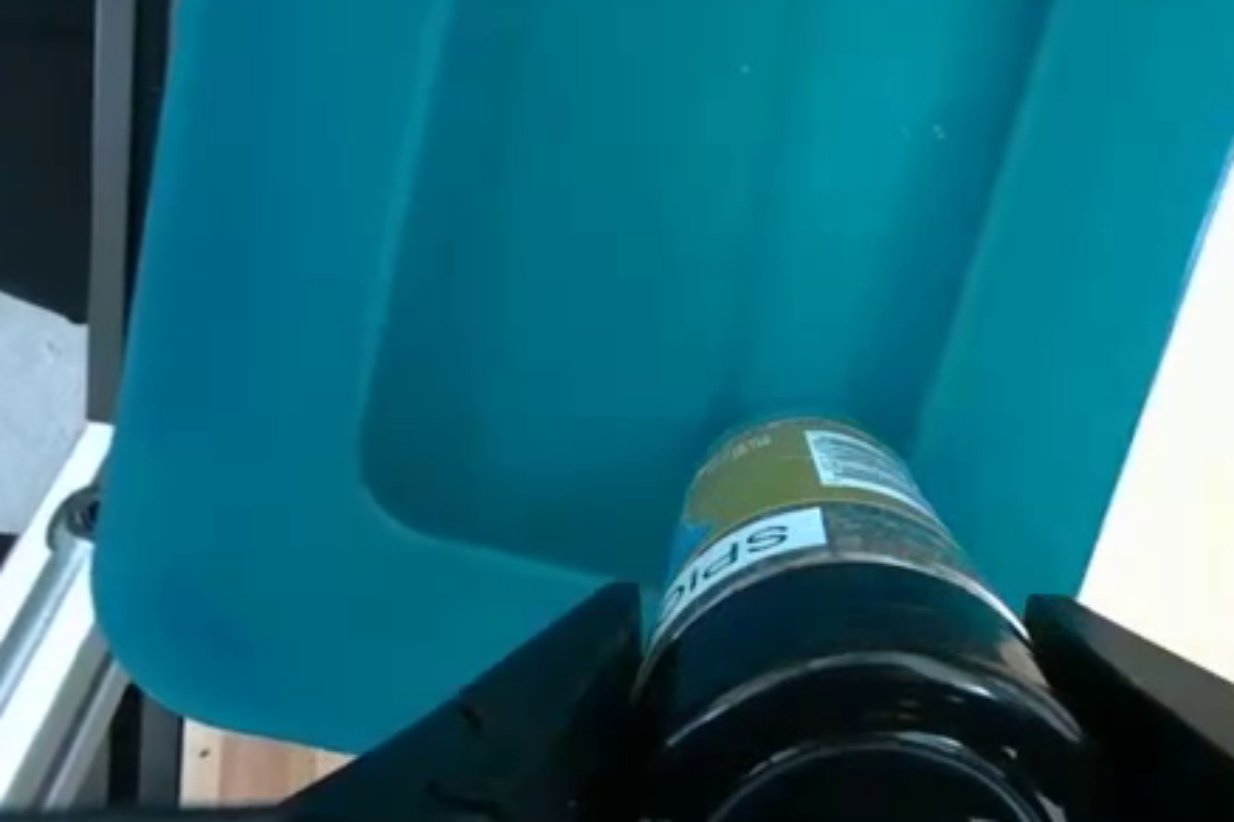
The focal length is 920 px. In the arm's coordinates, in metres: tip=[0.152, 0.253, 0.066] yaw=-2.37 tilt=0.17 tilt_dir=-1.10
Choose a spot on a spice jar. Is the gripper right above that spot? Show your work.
Spice jar: pixel (795, 527)
Going straight down, the gripper lands at: (841, 628)
Offset right in the image ≈ -0.007 m
Offset up in the image ≈ 0.015 m
Image right, in the arm's axes = (cos(yaw), sin(yaw)) = (cos(-2.37), sin(-2.37)) = (-0.717, -0.697)
Image up, in the arm's axes = (-sin(yaw), cos(yaw)) = (0.697, -0.717)
Move = offset right × image right + offset up × image up = -0.007 × (-0.717, -0.697) + 0.015 × (0.697, -0.717) = (0.015, -0.006) m
Target = tip + move = (0.152, 0.253) + (0.015, -0.006) = (0.167, 0.247) m
Length of the move = √(0.015² + (-0.006)²) = 0.016 m
Lined up (within 0.02 m)? 0.016 < 0.02, so yes
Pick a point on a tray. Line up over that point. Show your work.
Tray: pixel (669, 218)
Going straight down, the gripper lands at: (841, 628)
Offset right in the image ≈ -0.023 m
Offset up in the image ≈ 0.053 m
Image right, in the arm's axes = (cos(yaw), sin(yaw)) = (cos(-2.37), sin(-2.37)) = (-0.717, -0.697)
Image up, in the arm's axes = (-sin(yaw), cos(yaw)) = (0.697, -0.717)
Move = offset right × image right + offset up × image up = -0.023 × (-0.717, -0.697) + 0.053 × (0.697, -0.717) = (0.053, -0.022) m
Target = tip + move = (0.152, 0.253) + (0.053, -0.022) = (0.205, 0.231) m
Length of the move = √(0.053² + (-0.022)²) = 0.057 m
Lined up already (within 0.02 m)? 0.057 ≥ 0.02, so no
